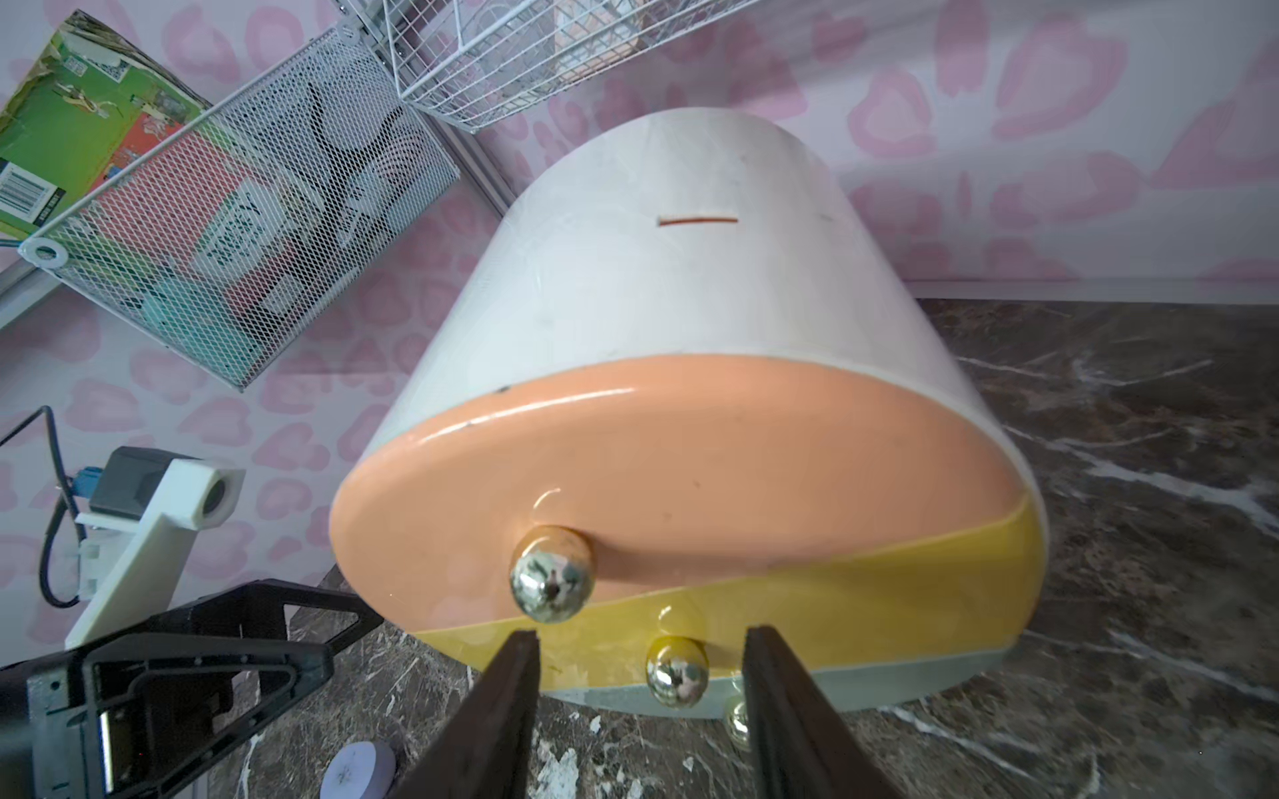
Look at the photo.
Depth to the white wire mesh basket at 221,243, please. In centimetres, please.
About 46.3 cm.
